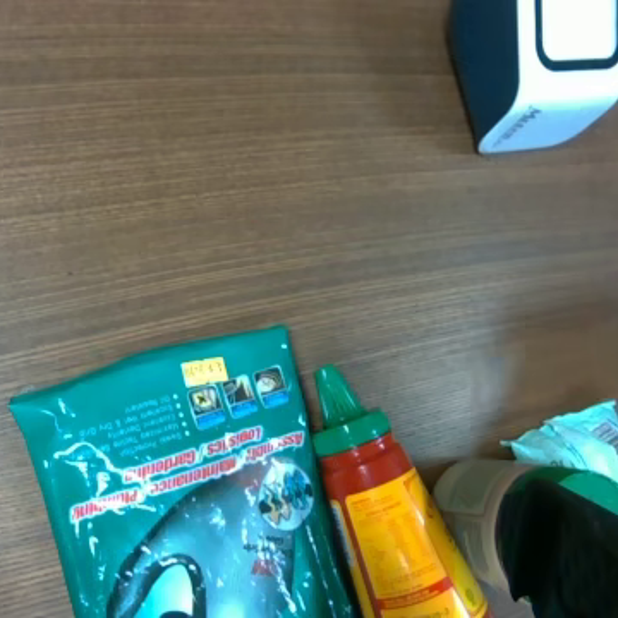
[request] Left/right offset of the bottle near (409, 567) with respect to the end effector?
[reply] right: 2.9 inches
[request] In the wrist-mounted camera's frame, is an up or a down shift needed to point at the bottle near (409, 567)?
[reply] down
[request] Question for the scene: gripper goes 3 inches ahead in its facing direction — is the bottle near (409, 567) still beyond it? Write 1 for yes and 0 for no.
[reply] 1
